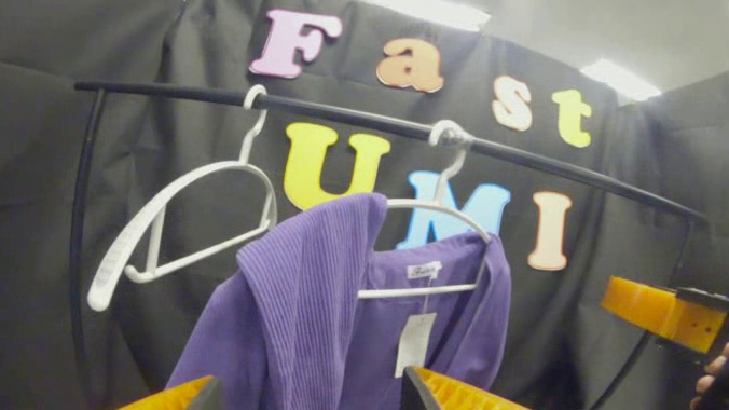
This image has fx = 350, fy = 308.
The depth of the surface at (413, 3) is 272.9 cm.
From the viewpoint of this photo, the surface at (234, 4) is 103.1 cm away.
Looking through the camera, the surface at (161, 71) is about 93.5 cm away.
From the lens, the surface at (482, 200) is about 108.1 cm away.
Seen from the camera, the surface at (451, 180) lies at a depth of 108.0 cm.
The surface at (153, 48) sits 89.6 cm from the camera.
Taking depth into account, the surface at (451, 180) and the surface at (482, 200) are 12.9 cm apart.
